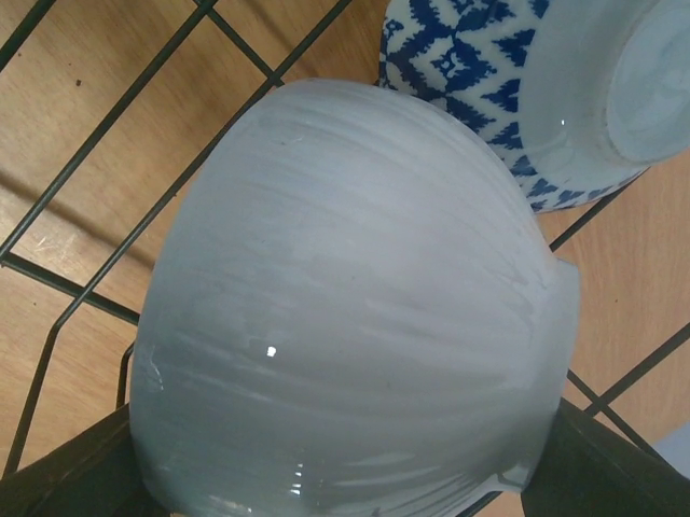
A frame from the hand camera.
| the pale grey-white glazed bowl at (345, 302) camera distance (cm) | 7.1 |
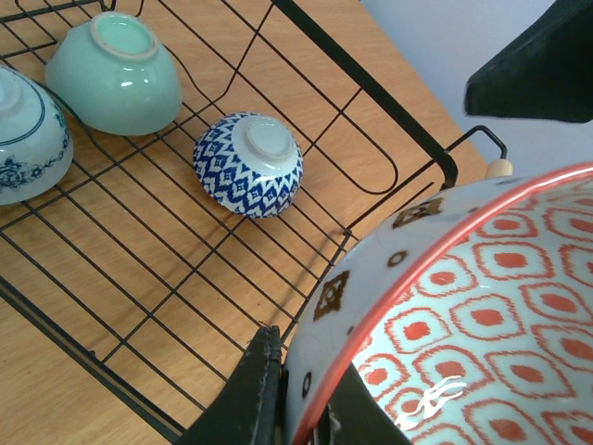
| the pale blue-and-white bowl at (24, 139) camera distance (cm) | 24.8 |
